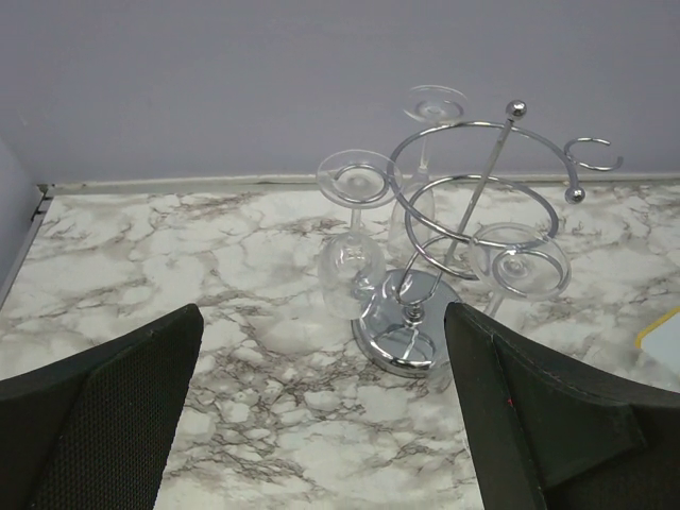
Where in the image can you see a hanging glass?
[353,260]

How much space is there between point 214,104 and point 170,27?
10.8cm

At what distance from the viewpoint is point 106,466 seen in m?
0.09

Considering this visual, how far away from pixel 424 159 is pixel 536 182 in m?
0.35

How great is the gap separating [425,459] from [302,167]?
46.1 centimetres

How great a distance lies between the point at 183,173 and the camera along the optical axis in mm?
664

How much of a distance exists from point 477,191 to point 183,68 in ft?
1.36

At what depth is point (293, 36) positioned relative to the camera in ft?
1.68

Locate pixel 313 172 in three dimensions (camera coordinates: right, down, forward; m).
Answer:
(-0.050, -0.145, 0.690)

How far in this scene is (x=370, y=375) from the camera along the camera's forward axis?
1.575ft

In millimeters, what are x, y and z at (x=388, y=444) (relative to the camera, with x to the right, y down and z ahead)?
(47, 193, 435)

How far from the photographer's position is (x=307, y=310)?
52.8 centimetres

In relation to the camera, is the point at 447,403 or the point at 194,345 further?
the point at 447,403

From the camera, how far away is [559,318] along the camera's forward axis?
54.5 centimetres

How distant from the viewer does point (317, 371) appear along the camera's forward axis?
47.9cm

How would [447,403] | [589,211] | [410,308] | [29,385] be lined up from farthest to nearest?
[589,211]
[410,308]
[447,403]
[29,385]

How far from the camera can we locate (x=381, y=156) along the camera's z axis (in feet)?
1.16

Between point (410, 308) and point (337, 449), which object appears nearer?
point (337, 449)
